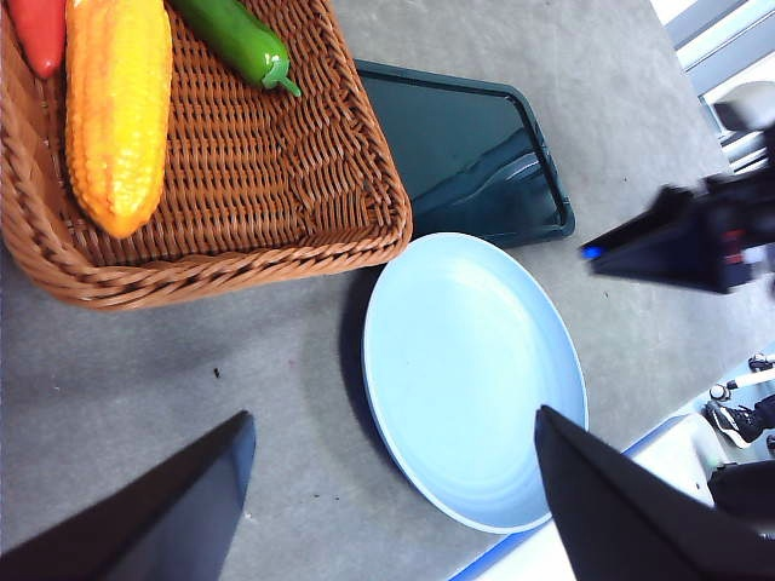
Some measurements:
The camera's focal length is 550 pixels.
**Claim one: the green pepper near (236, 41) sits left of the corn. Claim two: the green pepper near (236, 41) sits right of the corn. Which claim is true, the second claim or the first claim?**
the second claim

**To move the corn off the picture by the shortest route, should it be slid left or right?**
left

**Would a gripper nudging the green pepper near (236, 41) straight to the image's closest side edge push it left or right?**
left

